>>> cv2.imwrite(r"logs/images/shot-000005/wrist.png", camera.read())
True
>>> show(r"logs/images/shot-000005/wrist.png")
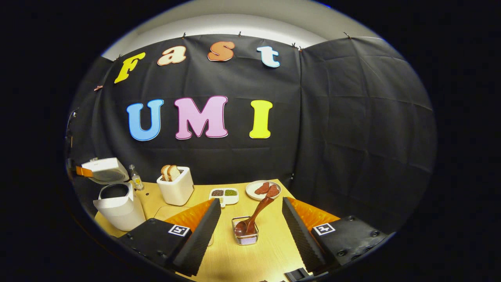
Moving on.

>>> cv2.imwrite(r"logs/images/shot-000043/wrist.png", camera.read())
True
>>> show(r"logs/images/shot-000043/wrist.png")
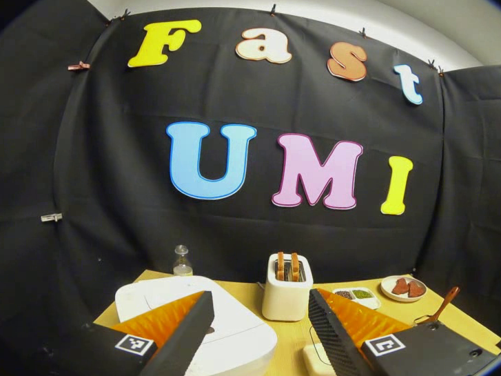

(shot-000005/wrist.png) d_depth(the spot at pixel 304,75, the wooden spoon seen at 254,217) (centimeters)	62.3
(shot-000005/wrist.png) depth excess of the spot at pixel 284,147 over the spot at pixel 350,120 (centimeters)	34.7
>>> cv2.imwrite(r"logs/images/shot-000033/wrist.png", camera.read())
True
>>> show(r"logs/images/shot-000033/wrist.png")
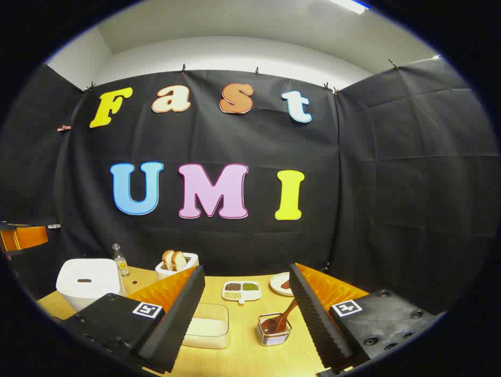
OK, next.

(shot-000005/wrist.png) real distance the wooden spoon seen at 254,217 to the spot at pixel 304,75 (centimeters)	128.8
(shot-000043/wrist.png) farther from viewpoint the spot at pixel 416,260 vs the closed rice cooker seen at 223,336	spot at pixel 416,260
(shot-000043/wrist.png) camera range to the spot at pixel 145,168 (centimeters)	76.9
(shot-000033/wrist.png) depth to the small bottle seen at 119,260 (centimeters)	56.0
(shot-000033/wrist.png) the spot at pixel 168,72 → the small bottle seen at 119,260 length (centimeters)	131.8
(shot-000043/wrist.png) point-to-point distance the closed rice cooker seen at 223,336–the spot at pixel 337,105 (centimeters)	92.5
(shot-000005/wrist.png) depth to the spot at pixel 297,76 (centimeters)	97.5
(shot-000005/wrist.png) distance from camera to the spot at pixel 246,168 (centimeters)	92.1
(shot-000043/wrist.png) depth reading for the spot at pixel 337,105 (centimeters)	79.2
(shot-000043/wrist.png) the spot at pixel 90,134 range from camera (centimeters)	71.0
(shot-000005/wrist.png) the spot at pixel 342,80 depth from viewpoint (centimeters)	64.8
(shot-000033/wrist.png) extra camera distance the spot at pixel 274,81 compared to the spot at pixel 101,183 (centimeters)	34.4
